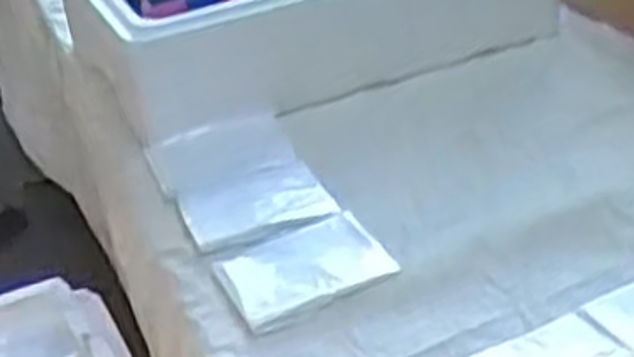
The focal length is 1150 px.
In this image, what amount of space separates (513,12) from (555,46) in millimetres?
37

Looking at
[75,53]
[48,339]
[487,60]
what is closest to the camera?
[48,339]

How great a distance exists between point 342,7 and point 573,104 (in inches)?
6.37

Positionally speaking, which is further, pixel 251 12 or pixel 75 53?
pixel 75 53

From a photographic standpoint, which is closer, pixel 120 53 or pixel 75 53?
pixel 120 53

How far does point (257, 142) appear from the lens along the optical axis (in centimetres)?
72.9

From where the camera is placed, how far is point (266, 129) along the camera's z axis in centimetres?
73.4

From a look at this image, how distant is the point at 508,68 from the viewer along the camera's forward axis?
78.6 centimetres

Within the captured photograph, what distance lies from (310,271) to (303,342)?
49 millimetres

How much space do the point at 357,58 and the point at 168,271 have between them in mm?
206

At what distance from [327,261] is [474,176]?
0.360ft

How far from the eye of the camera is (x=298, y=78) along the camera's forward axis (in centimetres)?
76.4

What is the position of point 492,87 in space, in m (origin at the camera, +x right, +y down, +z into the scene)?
(0.118, -0.061, 0.775)

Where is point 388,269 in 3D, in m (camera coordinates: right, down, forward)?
(0.038, 0.049, 0.617)

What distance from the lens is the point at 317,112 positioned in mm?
777

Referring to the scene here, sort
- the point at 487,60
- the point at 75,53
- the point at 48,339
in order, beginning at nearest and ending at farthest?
the point at 48,339, the point at 487,60, the point at 75,53

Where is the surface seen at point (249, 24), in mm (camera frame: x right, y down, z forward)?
(-43, -99, 738)

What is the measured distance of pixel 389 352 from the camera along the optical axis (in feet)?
1.866

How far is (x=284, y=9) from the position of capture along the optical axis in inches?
29.05

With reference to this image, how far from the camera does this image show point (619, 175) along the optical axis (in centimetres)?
66.1

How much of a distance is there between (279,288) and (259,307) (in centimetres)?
1.6

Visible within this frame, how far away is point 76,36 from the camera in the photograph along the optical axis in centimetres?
87.5
